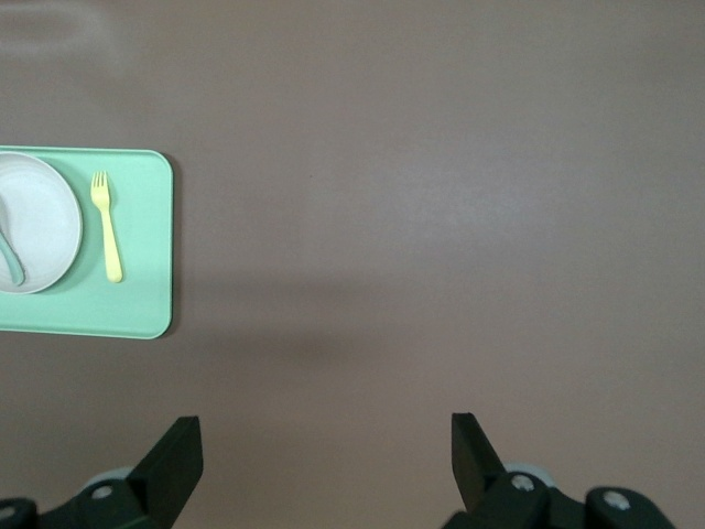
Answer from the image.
The 3D distance between the surface at x=251, y=177 and the surface at x=66, y=273 comes to 30.6 centimeters.
Looking through the camera, the surface at x=251, y=177 is about 58.2 centimeters away.
The distance between the lens and the surface at x=635, y=327 is 55.4 centimeters.
